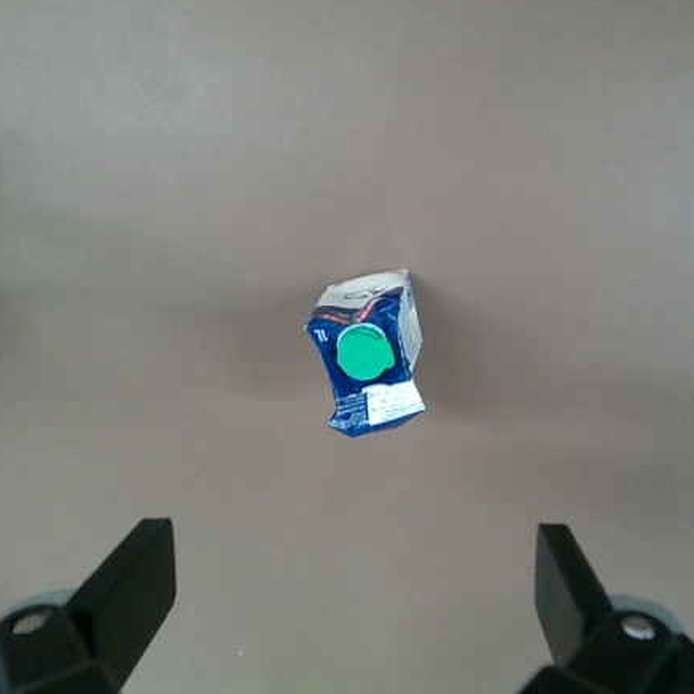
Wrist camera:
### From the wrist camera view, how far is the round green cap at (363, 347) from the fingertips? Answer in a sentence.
The round green cap at (363, 347) is located 8.2 inches from the end effector's fingertips.

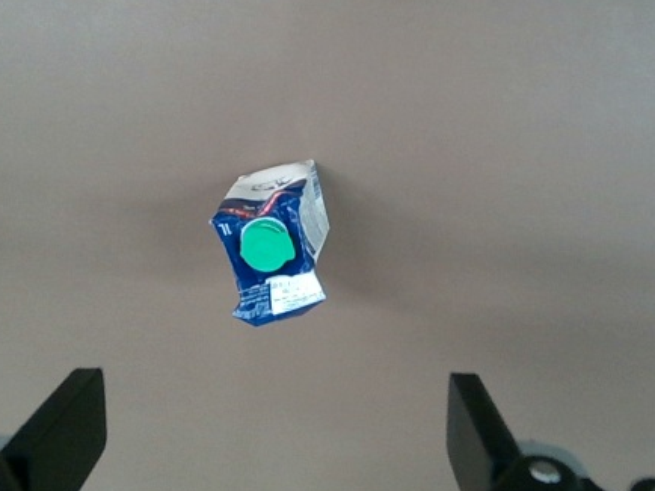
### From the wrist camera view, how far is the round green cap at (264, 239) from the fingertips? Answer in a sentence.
The round green cap at (264, 239) is located 8.0 inches from the end effector's fingertips.

